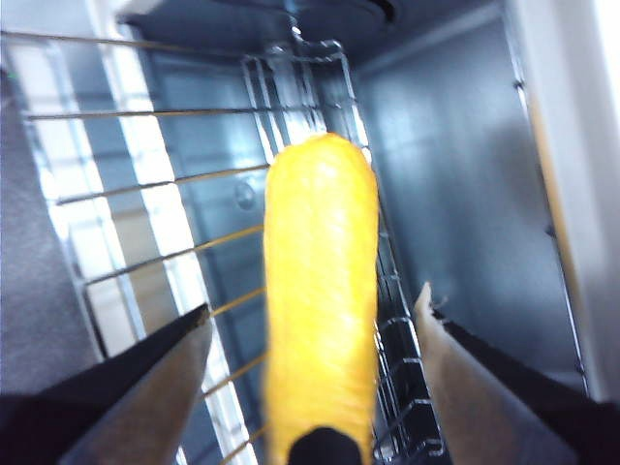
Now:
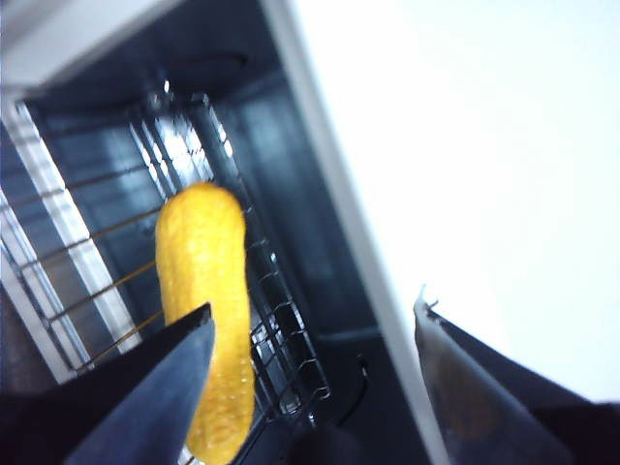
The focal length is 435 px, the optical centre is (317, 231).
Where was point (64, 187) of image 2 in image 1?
[156, 129]
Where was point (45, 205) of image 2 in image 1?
[127, 143]
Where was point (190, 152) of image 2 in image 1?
[305, 124]
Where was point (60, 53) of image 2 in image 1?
out of view
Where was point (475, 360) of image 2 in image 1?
on the gripper
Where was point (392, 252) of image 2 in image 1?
out of view
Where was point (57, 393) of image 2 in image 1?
on the gripper
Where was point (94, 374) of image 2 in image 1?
on the gripper
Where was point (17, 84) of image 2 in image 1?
out of view
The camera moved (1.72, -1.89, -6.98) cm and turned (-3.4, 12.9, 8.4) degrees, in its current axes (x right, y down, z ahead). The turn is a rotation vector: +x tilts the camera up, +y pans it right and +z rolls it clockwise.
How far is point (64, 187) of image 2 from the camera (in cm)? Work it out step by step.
Same point in image 1: (156, 129)
Lens distortion: small
Corrected for the turn = (156, 129) rotated by (3.4, -12.9, -8.4) degrees = (11, 123)
Parallax in y = 123 - 187 = -64 px
Pixels from centre = 123 - 231 = -108 px
Depth = (focal length × move down - pixels from centre × move ahead) / parallax = (435 × (-1.89) - (-108) × (-6.98)) / (-64) = (-822.15 - 753.84) / (-64) = -1575.99 / (-64) = 24.6 cm
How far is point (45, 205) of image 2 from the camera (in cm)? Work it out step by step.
Same point in image 1: (127, 143)
Lens distortion: small
Corrected for the turn = (127, 143) rotated by (3.4, -12.9, -8.4) degrees = (-24, 142)
Parallax in x = -24 - 45 = -69 px
Pixels from centre = -24 - 317 = -341 px
Depth = (focal length × move right - pixels from centre × move ahead) / parallax = (435 × 1.72 - (-341) × (-6.98)) / (-69) = (748.2 - 2380.18) / (-69) = -1631.98 / (-69) = 23.7 cm
